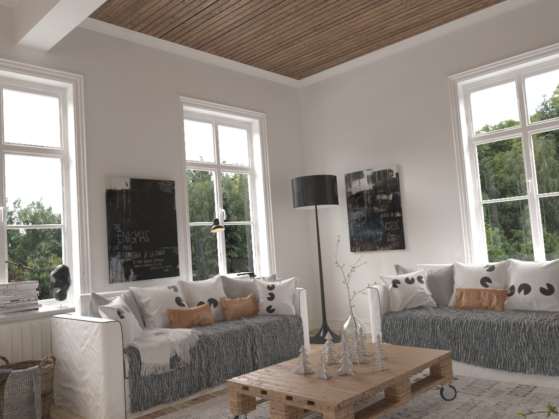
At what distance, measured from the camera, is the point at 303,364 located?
276cm

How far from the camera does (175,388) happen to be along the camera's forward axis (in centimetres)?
329

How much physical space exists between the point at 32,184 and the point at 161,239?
3.81 ft

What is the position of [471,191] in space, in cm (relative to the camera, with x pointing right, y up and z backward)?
(189, 17, -476)

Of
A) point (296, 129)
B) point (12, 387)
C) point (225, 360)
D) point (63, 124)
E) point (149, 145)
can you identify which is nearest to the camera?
point (12, 387)

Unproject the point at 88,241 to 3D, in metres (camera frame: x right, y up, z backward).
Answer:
(-1.58, -0.26, -4.00)

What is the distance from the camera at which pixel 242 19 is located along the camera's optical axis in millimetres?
4362

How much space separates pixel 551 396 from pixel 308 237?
3417 millimetres

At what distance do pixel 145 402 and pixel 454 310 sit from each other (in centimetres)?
233

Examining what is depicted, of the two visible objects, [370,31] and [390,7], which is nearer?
[390,7]

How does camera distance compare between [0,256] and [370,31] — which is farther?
[370,31]

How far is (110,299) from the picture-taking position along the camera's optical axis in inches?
139

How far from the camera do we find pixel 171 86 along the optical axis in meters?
4.77

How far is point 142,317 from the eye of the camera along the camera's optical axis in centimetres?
380

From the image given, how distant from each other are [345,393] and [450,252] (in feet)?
9.30

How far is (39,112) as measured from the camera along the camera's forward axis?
4.03 metres

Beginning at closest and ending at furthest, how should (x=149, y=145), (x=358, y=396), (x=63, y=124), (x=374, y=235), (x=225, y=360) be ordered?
(x=358, y=396)
(x=225, y=360)
(x=63, y=124)
(x=149, y=145)
(x=374, y=235)

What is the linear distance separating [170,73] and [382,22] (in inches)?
83.4

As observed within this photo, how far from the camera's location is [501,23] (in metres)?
4.45

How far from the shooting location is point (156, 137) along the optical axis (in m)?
4.58

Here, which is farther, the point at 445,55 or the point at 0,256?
the point at 445,55

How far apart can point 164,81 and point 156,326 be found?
93.4 inches

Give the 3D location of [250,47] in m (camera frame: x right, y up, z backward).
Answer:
(-0.30, 1.67, -4.99)
